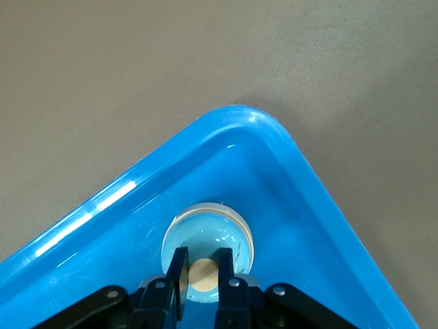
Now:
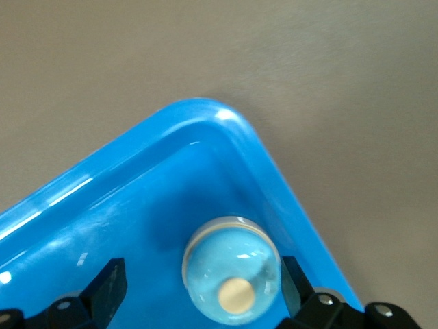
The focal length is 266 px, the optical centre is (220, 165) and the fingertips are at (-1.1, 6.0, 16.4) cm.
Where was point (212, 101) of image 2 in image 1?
[247, 107]
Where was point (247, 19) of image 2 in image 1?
[278, 22]
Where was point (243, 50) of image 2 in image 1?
[275, 53]
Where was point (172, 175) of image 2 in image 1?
[210, 177]
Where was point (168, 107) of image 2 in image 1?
[205, 115]
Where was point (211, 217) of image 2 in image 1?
[245, 210]
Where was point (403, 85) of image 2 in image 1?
out of view
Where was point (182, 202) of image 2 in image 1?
[220, 201]
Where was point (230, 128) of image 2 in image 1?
[265, 132]
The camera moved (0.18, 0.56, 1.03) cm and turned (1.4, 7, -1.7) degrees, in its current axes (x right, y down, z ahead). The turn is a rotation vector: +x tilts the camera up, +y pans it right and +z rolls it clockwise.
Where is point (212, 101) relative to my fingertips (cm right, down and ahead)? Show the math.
Match in image 1: (247, 107)
Lens distortion: small
With the camera's turn undone = (247, 107) rotated by (-1.4, -7, 1.7) degrees = (216, 114)
Disparity in y = 114 - 101 = 13 px
Pixels from centre = 114 - 165 = -51 px
Depth = (focal length × move down - pixels from centre × move ahead) / disparity = (266 × 0.56 - (-51) × 1.03) / 13 = (148.96 - (-52.53)) / 13 = 201.49 / 13 = 15.5 cm
Right of the camera = (x - centre x) × depth / focal length = (212 - 220) × 15.5 / 266 = -0.5 cm
Down from the camera = (y - centre y) × depth / focal length = (101 - 165) × 15.5 / 266 = -3.7 cm
From the fingertips = (right, down, depth) - fingertips = (-0.5, -3.7, 15.5) - (-1.1, 6.0, 16.4) = (0.6, -9.7, -0.9) cm
Between the fingers? no
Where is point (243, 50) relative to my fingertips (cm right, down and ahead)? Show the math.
Match in image 1: (275, 53)
Lens distortion: small
With the camera's turn undone = (275, 53) rotated by (-1.4, -7, 1.7) degrees = (245, 64)
Disparity in y = 64 - 50 = 14 px
Pixels from centre = 64 - 165 = -101 px
Depth = (focal length × move down - pixels from centre × move ahead) / disparity = (266 × 0.56 - (-101) × 1.03) / 14 = (148.96 - (-104.03)) / 14 = 252.99 / 14 = 18.1 cm
Right of the camera = (x - centre x) × depth / focal length = (243 - 220) × 18.1 / 266 = 1.6 cm
Down from the camera = (y - centre y) × depth / focal length = (50 - 165) × 18.1 / 266 = -7.8 cm
From the fingertips = (right, down, depth) - fingertips = (1.6, -7.8, 18.1) - (-1.1, 6.0, 16.4) = (2.7, -13.8, 1.7) cm
Between the fingers? no
